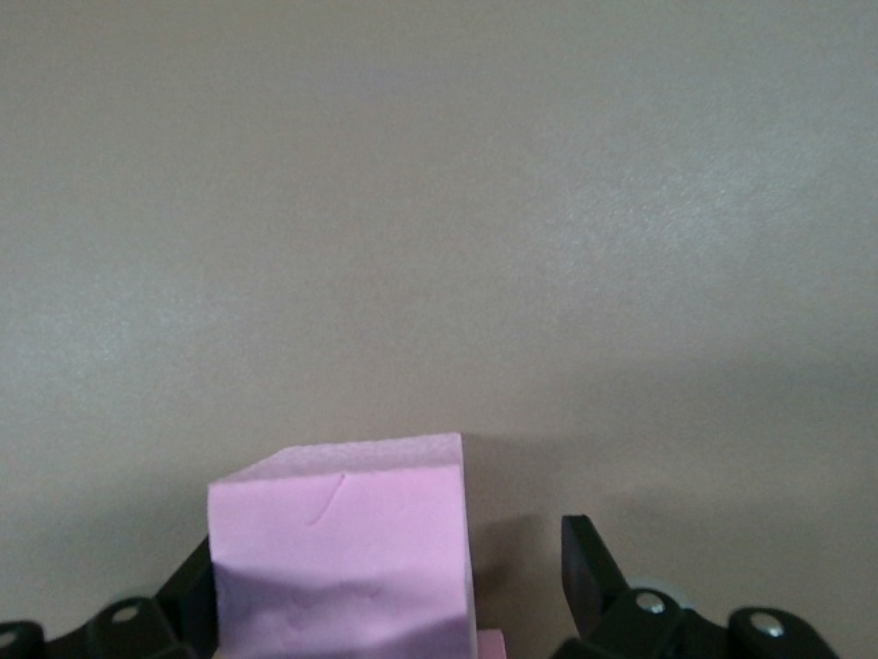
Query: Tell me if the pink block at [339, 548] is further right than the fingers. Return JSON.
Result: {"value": false}
